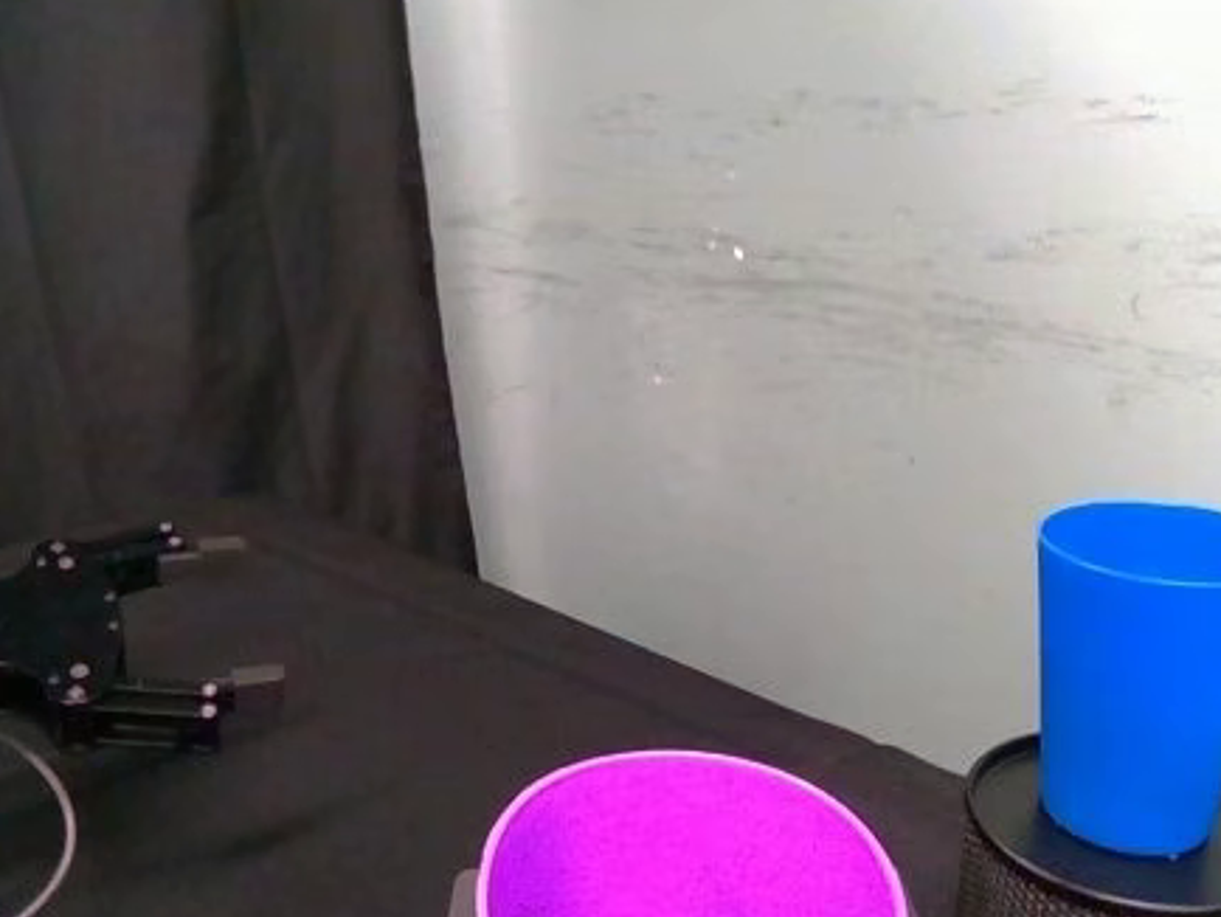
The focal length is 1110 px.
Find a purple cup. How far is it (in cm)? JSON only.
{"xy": [690, 915], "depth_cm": 16.4}
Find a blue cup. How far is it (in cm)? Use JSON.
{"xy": [1166, 600], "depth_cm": 25.7}
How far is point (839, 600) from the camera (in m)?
0.879
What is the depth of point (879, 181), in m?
0.755
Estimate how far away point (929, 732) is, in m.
0.854
